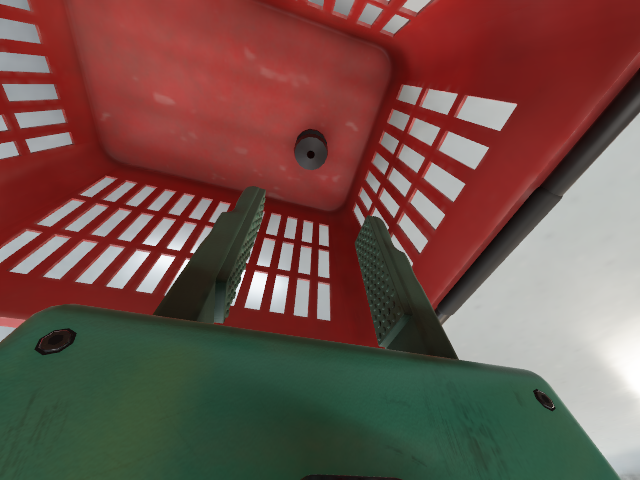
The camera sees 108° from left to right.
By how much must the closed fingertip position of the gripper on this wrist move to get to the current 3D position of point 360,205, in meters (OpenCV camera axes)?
(0.058, -0.029, 0.169)

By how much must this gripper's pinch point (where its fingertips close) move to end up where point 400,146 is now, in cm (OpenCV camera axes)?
(8.6, -7.8, 9.4)

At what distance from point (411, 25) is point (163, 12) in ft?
0.819

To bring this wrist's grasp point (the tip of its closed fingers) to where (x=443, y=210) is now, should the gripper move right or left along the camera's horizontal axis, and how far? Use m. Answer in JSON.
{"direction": "right", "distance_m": 0.094}

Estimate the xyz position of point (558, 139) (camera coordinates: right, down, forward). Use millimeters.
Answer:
(111, -47, 109)

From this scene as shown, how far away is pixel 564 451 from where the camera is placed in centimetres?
4.4

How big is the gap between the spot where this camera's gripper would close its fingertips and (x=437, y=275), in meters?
0.101

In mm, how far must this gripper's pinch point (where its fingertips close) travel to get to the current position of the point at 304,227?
257

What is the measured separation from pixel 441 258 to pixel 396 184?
0.219 meters

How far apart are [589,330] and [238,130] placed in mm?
920

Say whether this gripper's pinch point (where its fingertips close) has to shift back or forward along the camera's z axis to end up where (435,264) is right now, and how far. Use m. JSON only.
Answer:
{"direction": "forward", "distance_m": 0.027}

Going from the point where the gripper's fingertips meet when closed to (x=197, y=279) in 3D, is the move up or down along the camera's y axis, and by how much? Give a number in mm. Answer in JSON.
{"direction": "down", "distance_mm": 29}

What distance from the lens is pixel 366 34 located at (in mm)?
243

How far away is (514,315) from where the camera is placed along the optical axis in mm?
553

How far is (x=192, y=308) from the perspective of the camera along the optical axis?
0.195ft

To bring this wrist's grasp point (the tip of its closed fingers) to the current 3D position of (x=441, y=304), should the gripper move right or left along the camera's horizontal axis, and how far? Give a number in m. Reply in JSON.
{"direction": "right", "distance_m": 0.089}

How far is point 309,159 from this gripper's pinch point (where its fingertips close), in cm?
16.7

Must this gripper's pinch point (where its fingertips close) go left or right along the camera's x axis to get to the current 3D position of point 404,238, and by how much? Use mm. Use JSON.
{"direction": "right", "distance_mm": 80}

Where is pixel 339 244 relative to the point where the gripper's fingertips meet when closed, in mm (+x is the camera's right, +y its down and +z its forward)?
(31, 24, 180)

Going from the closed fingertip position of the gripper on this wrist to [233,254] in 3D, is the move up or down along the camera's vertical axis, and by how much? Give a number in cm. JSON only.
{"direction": "down", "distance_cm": 2.2}
